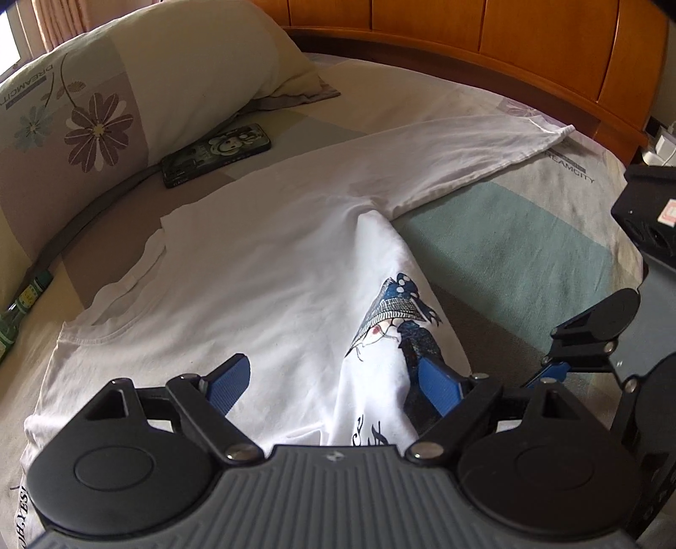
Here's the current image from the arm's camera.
Input: Quick one: depth of the shirt at (x=262, y=270)? (in centimetres)
Output: ~28.2 cm
Input: closer one? point (x=336, y=119) / point (x=525, y=305)
Output: point (x=525, y=305)
Input: whether point (x=415, y=491) is farther from the viewer than point (x=292, y=356)
Output: nope
Input: How far is point (x=402, y=123) from where the picture was taken? (in centimetres)
Output: ~41.3 cm
Input: Nearer to camera: point (x=318, y=43), or point (x=548, y=325)?
Output: point (x=548, y=325)
Input: How far is the shirt at (x=262, y=270) to point (x=548, y=325)? (in centimetres)
Output: ~26.9 cm
Input: What is the distance between point (x=336, y=119) and point (x=318, y=43), measured point to point? (in centimetres)
Output: ~43.6 cm
